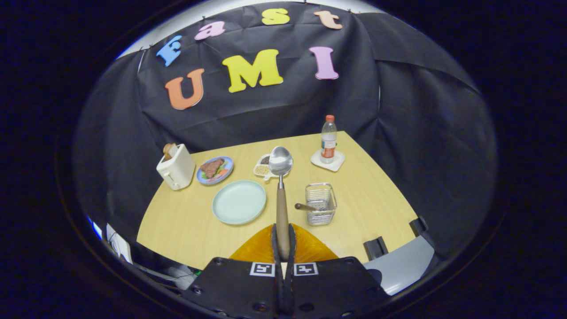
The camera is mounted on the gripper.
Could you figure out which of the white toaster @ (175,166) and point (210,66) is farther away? point (210,66)
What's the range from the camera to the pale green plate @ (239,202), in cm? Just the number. 46.1
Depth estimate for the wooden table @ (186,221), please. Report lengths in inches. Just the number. 15.2
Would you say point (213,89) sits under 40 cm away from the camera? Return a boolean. False
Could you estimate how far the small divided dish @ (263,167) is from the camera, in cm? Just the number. 60.4
